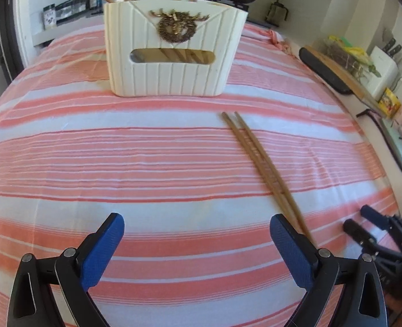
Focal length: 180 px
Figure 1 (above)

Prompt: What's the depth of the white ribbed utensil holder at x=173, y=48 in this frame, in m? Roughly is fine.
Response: about 0.16m

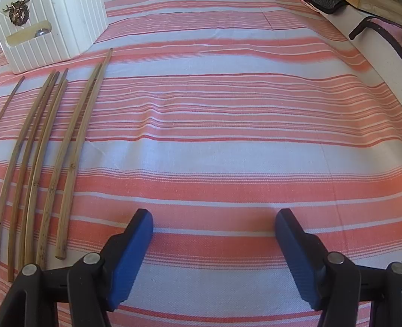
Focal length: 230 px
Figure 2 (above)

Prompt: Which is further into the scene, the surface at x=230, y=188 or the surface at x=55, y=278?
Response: the surface at x=230, y=188

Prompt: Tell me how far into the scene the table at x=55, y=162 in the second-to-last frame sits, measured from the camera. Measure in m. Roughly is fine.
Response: about 0.13m

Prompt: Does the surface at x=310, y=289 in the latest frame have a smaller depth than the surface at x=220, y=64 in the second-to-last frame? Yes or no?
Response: yes

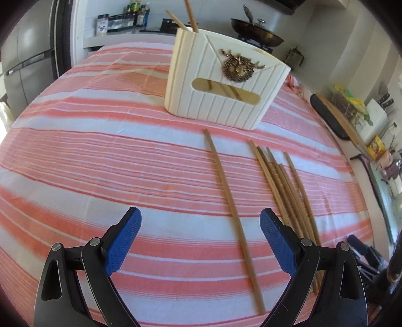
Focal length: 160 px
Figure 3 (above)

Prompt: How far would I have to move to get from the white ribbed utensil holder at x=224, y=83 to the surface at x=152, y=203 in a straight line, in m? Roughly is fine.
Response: about 0.16m

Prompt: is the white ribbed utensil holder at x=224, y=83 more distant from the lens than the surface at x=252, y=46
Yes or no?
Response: no

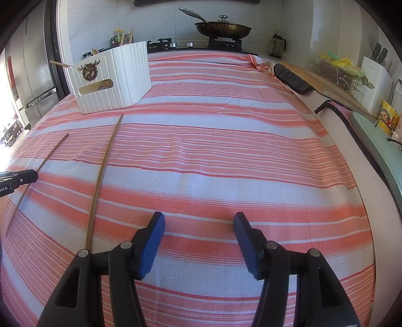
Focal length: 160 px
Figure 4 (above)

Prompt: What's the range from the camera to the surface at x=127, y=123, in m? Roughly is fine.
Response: about 0.21m

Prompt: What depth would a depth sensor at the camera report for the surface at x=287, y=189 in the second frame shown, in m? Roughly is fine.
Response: about 0.13m

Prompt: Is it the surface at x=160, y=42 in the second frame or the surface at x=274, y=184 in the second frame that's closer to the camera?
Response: the surface at x=274, y=184 in the second frame

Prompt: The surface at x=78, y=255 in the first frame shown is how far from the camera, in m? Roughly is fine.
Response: about 0.06m

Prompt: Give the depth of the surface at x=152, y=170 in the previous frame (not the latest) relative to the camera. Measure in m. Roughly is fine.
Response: about 0.16m

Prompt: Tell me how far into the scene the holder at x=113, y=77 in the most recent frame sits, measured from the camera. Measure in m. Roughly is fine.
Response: about 0.20m

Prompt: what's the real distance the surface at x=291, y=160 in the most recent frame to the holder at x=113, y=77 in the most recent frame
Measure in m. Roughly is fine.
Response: about 0.31m

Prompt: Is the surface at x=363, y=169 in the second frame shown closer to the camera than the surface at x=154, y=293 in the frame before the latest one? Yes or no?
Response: no

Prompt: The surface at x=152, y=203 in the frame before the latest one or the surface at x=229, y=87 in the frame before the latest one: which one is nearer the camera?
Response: the surface at x=152, y=203 in the frame before the latest one

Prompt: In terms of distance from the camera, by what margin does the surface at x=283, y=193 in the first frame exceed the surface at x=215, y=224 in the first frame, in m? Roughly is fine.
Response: about 0.03m

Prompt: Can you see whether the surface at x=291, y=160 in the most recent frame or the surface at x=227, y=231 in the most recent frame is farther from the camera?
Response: the surface at x=291, y=160 in the most recent frame

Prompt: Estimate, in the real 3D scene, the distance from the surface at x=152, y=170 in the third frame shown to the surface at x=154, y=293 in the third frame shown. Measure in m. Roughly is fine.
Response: about 0.12m

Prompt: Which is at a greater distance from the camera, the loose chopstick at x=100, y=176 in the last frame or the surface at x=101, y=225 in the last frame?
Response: the loose chopstick at x=100, y=176 in the last frame

